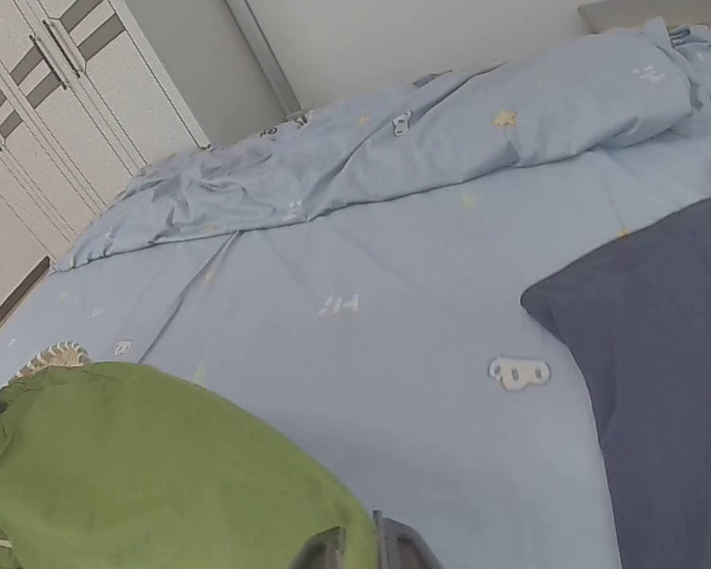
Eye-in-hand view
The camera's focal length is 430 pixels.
direct distance the surface at (675, 487)–the surface at (471, 218)	15.1 inches.
the surface at (471, 218) z-depth	20.9 inches.
the surface at (463, 427) depth estimate	12.8 inches.
the surface at (243, 51) or the surface at (79, 27) farther away	The surface at (243, 51).
lens-to-surface at (675, 487) distance	8.5 inches.
